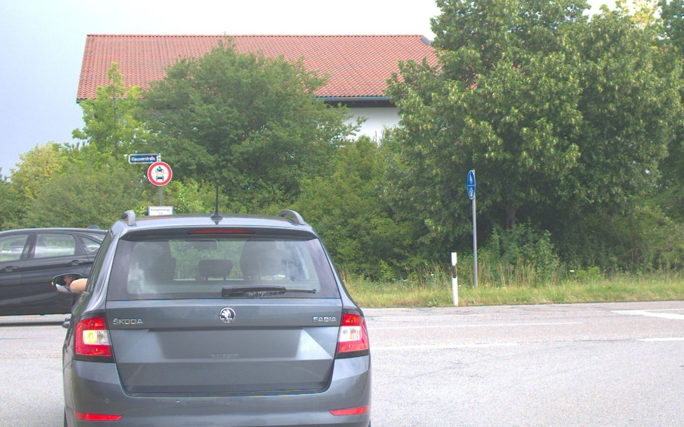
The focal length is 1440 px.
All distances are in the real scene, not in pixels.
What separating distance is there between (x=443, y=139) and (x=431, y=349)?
19.8m

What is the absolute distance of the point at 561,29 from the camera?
3782 centimetres

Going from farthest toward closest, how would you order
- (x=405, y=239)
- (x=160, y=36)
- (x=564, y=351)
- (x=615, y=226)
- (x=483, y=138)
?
(x=160, y=36) > (x=615, y=226) > (x=405, y=239) > (x=483, y=138) > (x=564, y=351)

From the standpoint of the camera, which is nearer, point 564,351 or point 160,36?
point 564,351

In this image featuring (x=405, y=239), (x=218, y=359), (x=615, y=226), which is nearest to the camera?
(x=218, y=359)

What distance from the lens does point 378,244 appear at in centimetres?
3790

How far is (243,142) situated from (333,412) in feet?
117

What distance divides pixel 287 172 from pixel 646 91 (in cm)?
1122

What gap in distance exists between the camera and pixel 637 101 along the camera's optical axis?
35356 mm

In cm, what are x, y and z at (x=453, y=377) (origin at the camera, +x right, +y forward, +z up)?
(101, 1296, -147)

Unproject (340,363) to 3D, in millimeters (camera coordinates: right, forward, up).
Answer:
(-7, 7153, -746)

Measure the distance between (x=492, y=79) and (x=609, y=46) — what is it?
313cm

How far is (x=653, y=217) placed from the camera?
39.5 meters

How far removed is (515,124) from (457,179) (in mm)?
2082

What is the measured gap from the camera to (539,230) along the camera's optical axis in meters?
35.9

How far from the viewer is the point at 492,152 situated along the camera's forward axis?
34.6 meters

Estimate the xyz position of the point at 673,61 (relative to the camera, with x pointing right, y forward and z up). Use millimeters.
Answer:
(9994, 43268, 4564)

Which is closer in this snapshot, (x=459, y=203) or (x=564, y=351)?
(x=564, y=351)

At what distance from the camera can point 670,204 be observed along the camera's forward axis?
43.6 meters

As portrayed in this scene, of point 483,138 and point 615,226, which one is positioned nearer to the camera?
point 483,138

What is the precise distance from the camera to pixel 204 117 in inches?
1662

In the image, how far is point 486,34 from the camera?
37.4m

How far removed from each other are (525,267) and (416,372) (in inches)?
864
